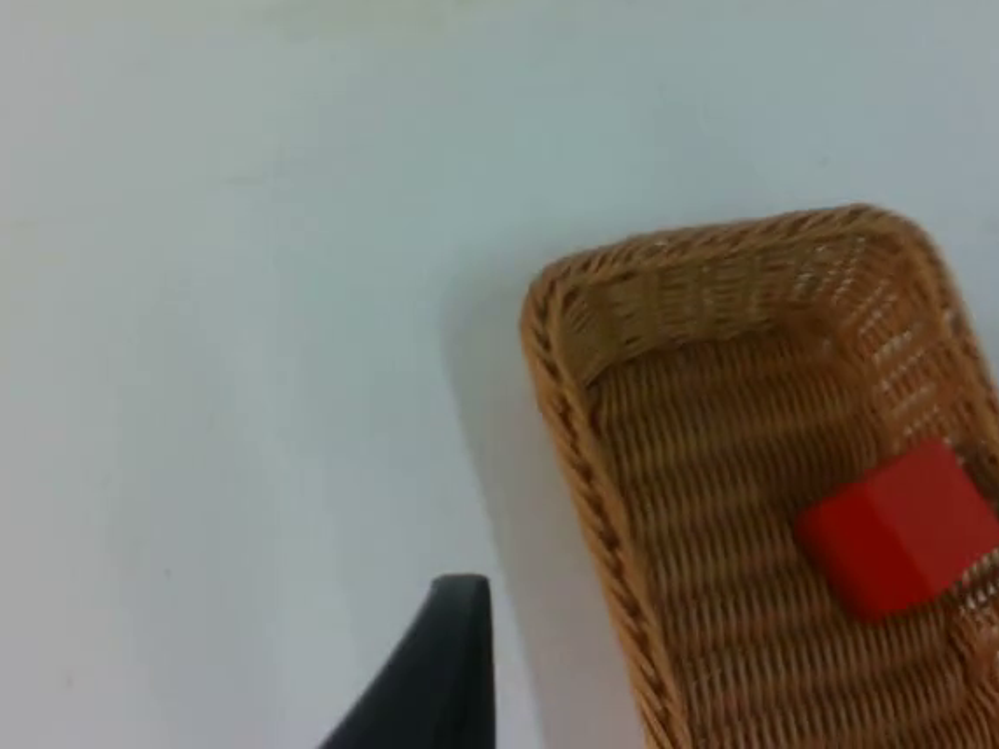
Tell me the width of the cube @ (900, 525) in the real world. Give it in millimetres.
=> roughly 70 millimetres
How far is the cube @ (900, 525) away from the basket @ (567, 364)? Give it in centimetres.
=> It comes to 14.6 centimetres.
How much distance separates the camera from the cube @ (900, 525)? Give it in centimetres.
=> About 42.3 centimetres from the camera.
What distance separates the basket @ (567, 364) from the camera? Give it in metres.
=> Close to 0.454 metres.
